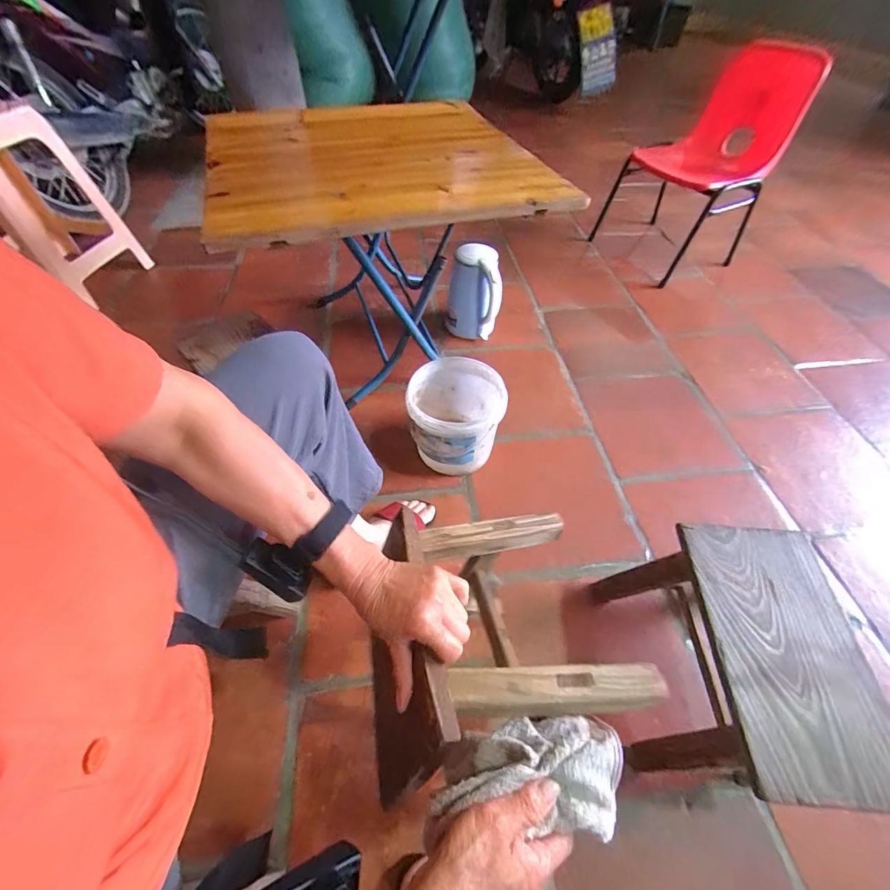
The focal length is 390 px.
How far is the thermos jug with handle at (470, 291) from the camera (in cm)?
118.7
